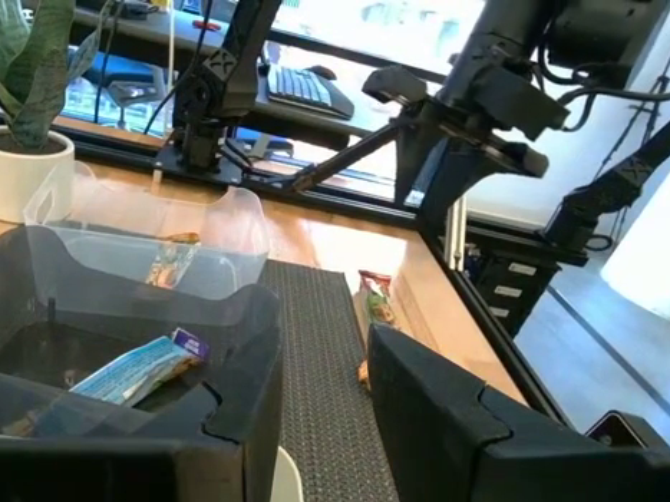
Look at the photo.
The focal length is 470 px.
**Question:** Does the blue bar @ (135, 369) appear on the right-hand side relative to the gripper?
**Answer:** Nope.

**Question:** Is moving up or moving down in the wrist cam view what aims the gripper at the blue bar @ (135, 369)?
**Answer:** Down.

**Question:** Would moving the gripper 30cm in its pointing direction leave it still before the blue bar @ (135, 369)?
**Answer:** Nope.

